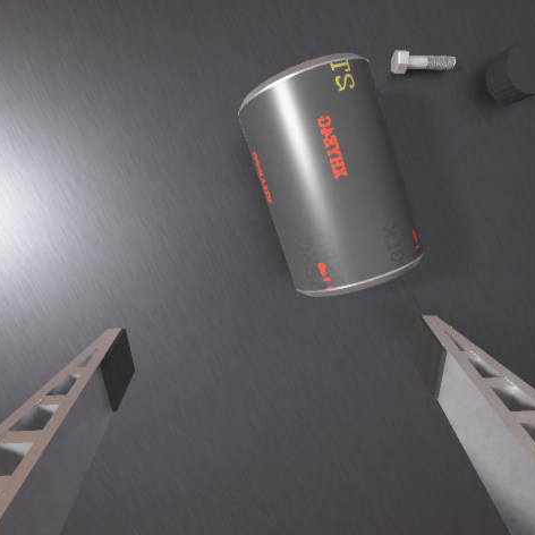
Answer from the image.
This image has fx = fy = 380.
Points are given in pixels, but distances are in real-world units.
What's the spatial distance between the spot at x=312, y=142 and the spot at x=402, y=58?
4.4 inches

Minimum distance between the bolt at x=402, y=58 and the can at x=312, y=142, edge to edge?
1.5 inches

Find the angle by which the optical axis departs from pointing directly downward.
8°

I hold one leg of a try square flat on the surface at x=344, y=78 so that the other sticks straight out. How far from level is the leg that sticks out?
74°

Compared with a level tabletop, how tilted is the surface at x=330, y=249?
32°

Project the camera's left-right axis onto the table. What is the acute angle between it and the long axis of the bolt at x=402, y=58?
1°

